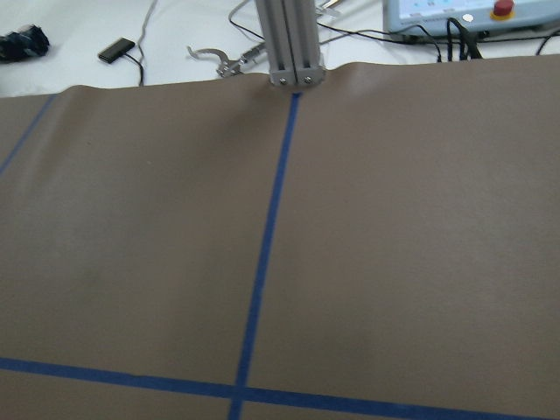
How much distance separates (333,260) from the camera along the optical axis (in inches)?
14.36

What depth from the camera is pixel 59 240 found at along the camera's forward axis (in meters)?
0.414

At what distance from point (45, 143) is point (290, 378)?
37.7cm

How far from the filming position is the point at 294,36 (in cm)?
43.4

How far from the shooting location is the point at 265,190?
0.400 m

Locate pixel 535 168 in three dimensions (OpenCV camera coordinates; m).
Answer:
(0.233, -0.037, 0.369)

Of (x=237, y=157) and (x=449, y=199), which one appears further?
(x=237, y=157)

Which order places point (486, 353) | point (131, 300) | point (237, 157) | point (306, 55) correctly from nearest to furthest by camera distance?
point (486, 353) < point (131, 300) < point (237, 157) < point (306, 55)

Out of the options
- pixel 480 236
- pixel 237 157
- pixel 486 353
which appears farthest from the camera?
pixel 237 157

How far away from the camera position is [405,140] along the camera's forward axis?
39.8 centimetres

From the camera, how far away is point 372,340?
0.335 m

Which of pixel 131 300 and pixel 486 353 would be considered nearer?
pixel 486 353

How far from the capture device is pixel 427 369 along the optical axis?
321 mm

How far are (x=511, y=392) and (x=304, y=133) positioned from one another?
0.946 ft

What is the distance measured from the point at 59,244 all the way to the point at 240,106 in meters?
0.237

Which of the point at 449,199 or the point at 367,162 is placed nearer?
the point at 449,199

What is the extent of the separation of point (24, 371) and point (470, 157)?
0.459 meters

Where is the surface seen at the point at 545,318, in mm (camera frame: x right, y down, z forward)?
(213, 88, 322)

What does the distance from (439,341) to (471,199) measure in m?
0.130

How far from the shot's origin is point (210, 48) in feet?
2.373

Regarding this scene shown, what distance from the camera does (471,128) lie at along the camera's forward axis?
0.393 meters

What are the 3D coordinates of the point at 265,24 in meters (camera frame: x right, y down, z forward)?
(-0.015, -0.195, 0.426)

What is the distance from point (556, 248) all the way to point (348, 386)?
210mm
